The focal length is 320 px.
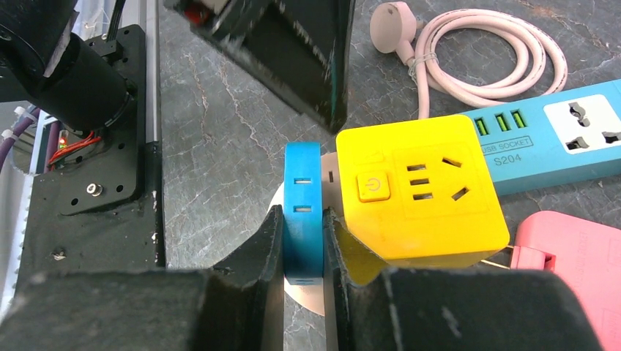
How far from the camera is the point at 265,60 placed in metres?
0.128

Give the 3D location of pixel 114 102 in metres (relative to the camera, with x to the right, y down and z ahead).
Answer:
(-0.165, -0.063, 0.266)

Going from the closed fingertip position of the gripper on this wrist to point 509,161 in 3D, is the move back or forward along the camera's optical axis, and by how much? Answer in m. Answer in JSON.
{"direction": "forward", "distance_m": 0.031}

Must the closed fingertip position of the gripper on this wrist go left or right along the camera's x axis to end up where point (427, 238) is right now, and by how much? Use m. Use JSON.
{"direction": "right", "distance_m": 0.046}

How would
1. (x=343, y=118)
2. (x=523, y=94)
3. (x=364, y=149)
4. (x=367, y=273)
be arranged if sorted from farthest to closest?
1. (x=523, y=94)
2. (x=343, y=118)
3. (x=364, y=149)
4. (x=367, y=273)

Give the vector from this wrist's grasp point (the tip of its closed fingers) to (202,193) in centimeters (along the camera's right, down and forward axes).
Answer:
(-8.1, -0.4, 9.6)

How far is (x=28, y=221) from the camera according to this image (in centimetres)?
26.0

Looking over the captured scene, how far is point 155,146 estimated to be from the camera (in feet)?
0.886

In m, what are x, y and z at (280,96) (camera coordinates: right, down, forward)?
(-0.013, -0.036, 0.140)

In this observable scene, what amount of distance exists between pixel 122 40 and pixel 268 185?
23.3 cm

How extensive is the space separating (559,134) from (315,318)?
18.1 centimetres

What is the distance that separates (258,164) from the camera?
9.67 inches

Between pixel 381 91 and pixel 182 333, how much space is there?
0.798ft

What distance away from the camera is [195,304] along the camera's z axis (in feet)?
0.118

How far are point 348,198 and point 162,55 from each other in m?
0.280

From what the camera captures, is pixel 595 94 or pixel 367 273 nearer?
pixel 367 273

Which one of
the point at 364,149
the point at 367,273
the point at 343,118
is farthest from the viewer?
the point at 343,118

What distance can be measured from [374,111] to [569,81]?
13.8 centimetres

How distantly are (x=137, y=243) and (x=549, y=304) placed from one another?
0.849 feet

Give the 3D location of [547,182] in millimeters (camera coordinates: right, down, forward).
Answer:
(145, 3, 190)

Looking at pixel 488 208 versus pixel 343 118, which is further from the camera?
pixel 343 118

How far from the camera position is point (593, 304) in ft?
0.519

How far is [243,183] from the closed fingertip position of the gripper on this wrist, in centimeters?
10.4

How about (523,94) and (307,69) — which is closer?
(307,69)

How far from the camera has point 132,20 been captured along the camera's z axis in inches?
13.54

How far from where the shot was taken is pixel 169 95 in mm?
292

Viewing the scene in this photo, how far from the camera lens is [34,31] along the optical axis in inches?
7.31
